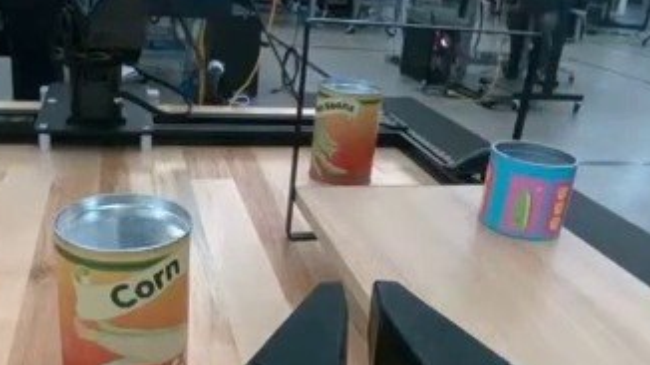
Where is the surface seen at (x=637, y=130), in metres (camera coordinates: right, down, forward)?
(2.096, -0.346, 4.434)

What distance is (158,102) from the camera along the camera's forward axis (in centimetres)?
82.1

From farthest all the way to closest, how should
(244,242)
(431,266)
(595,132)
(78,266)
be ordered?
(595,132) > (244,242) > (431,266) > (78,266)

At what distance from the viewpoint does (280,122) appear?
2.708ft

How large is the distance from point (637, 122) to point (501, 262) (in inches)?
183.12

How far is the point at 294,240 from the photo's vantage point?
1.780ft

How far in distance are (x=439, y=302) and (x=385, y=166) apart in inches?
14.90

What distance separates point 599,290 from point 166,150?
1.570ft

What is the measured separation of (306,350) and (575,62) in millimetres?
5821

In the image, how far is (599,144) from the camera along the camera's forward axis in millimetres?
4052

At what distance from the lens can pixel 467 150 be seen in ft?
2.364

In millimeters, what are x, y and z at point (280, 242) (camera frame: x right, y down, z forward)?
(-38, 50, 537)

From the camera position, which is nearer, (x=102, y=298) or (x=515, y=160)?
(x=102, y=298)

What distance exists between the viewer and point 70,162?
658mm

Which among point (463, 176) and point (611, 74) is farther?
point (611, 74)

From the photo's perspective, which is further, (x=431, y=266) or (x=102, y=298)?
(x=431, y=266)

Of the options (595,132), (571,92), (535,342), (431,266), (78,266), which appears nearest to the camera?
(78,266)

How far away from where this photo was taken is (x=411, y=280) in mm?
404

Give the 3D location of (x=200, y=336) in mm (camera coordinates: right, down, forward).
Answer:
(-78, 96, 399)

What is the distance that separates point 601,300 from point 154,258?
0.280 metres

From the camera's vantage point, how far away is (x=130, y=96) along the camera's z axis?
759 millimetres

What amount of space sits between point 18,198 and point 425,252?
361mm

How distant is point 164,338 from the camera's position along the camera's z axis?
0.316m
